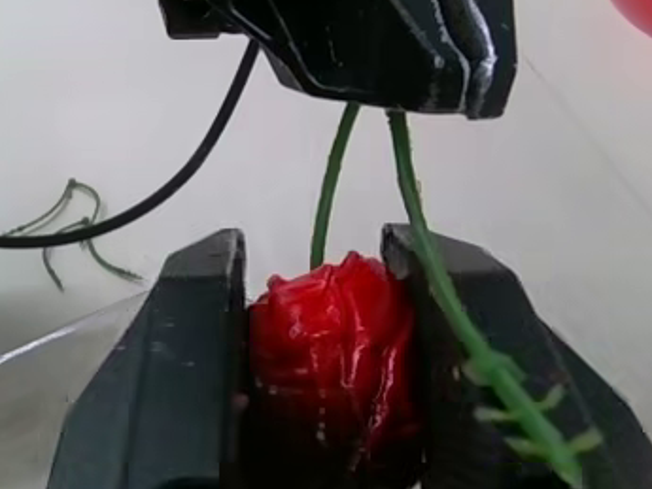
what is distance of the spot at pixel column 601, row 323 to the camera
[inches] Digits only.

13.7

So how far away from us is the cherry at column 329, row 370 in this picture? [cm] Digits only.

7.4

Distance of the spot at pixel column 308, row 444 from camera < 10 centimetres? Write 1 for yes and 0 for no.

1

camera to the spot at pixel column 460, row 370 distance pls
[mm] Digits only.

67

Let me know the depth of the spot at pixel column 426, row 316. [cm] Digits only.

7.7

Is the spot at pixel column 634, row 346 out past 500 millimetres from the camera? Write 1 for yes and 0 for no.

0

